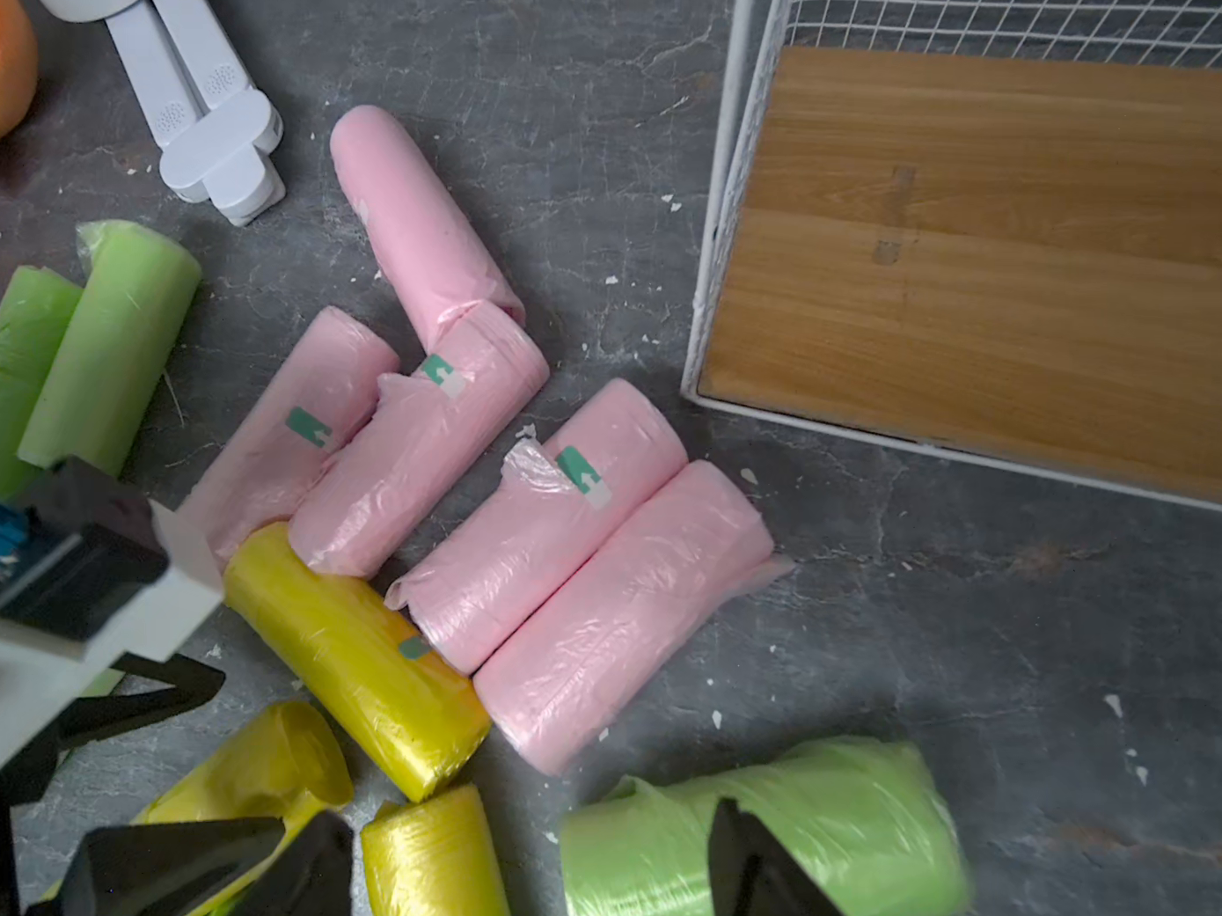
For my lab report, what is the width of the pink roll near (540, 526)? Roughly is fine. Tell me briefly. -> Probably around 5 cm.
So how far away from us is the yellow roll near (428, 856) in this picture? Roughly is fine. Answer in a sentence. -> It's 23 cm away.
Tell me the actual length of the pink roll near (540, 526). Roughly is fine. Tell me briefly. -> around 13 cm
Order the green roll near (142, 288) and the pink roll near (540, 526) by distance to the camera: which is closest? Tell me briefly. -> Looks like the pink roll.
